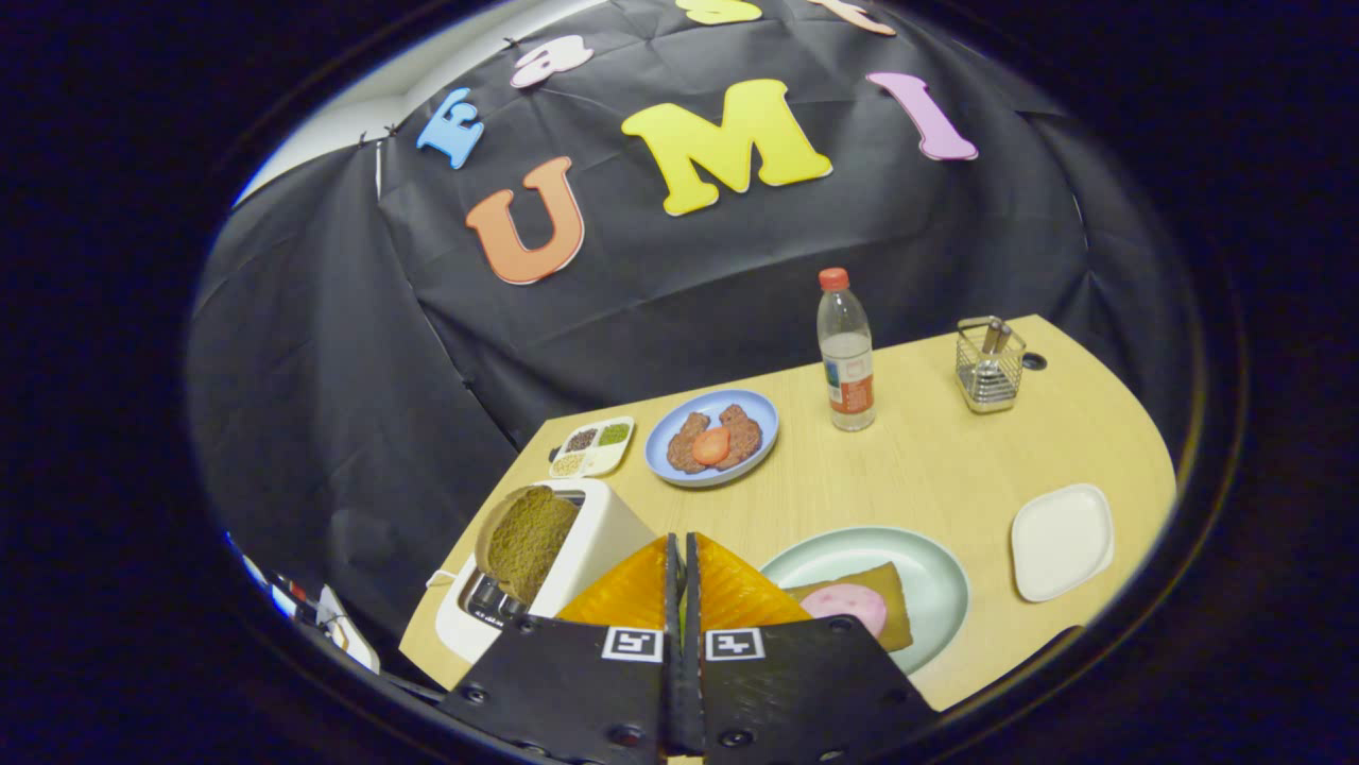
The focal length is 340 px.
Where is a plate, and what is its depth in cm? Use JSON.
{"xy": [719, 400], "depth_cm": 58.2}
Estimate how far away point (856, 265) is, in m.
0.600
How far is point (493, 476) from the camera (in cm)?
89.6
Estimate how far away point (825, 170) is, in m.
0.508
